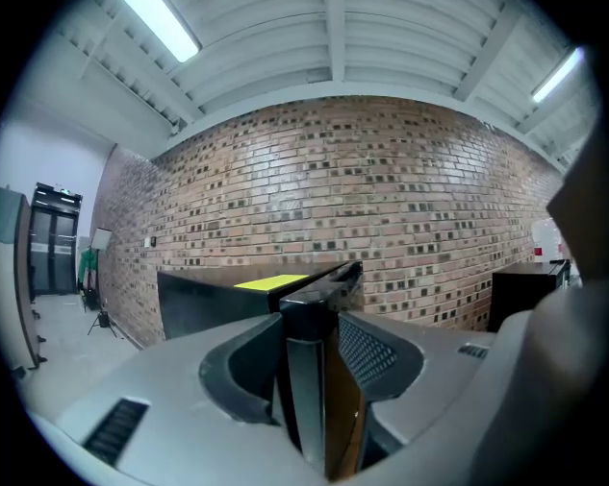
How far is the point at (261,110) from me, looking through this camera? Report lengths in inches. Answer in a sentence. The camera is separated from the point at (261,110) by 36.9 inches.
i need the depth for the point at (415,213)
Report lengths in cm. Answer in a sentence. The depth of the point at (415,213) is 71.2 centimetres.
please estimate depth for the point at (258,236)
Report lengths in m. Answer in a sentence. The depth of the point at (258,236) is 0.847 metres.
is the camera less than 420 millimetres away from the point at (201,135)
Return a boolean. False
